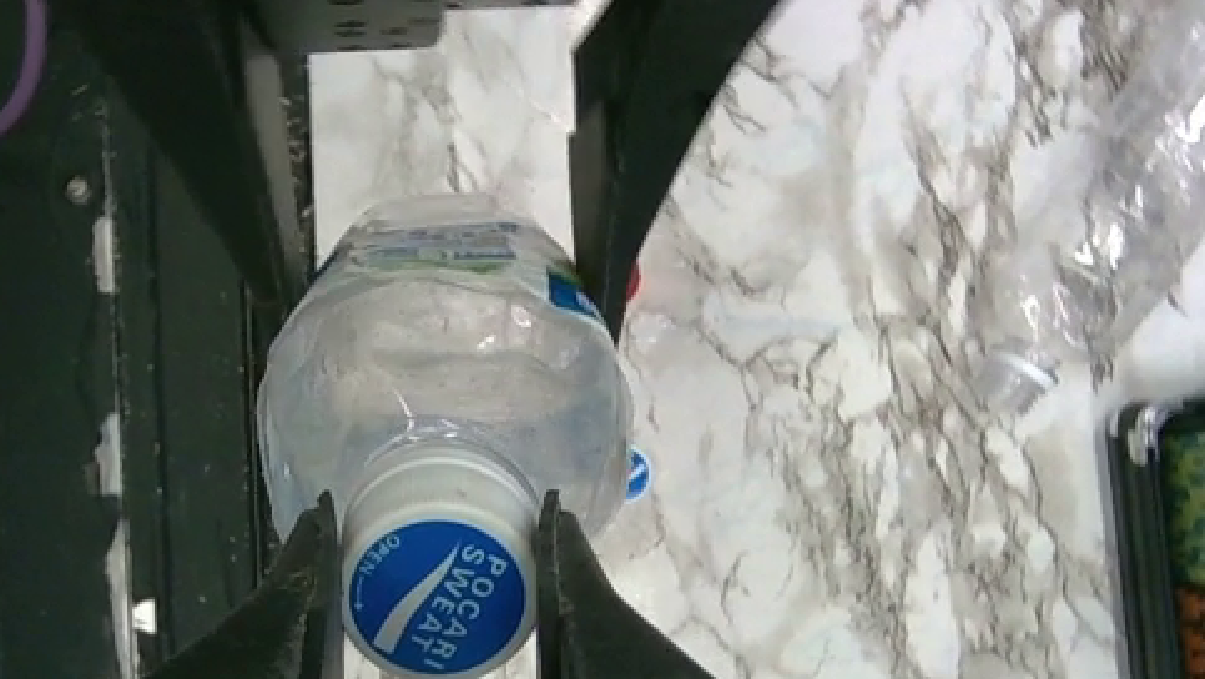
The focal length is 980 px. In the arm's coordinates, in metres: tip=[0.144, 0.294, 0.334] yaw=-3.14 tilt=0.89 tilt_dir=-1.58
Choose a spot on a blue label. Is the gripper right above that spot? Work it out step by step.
Blue label: at (412, 620)
Going straight down, the gripper lands at: (469, 453)
Error right in the image: about -0.003 m
Error up in the image: about -0.003 m
Image right, in the arm's axes = (cos(yaw), sin(yaw)) = (cos(-3.14), sin(-3.14)) = (-1.000, -0.002)
Image up, in the arm's axes = (-sin(yaw), cos(yaw)) = (0.002, -1.000)
Move = error right * image right + error up * image up = -0.003 * (-1.000, -0.002) + (-0.003) * (0.002, -1.000) = (0.003, 0.003) m
Target = tip + move = (0.144, 0.294) + (0.003, 0.003) = (0.147, 0.297) m
Distance to move = sqrt(0.003^2 + 0.003^2) = 0.004 m
Lined up (within 0.02 m)? 0.004 < 0.02, so yes
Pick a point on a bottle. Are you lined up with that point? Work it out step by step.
Bottle: at (445, 383)
Going straight down, the gripper lands at: (469, 453)
Error right in the image: about -0.002 m
Error up in the image: about 0.023 m
Image right, in the arm's axes = (cos(yaw), sin(yaw)) = (cos(-3.14), sin(-3.14)) = (-1.000, -0.002)
Image up, in the arm's axes = (-sin(yaw), cos(yaw)) = (0.002, -1.000)
Move = error right * image right + error up * image up = -0.002 * (-1.000, -0.002) + 0.023 * (0.002, -1.000) = (0.002, -0.023) m
Target = tip + move = (0.144, 0.294) + (0.002, -0.023) = (0.146, 0.271) m
Distance to move = sqrt(0.002^2 + (-0.023)^2) = 0.023 m
Lined up (within 0.02 m)? 0.023 >= 0.02, so no
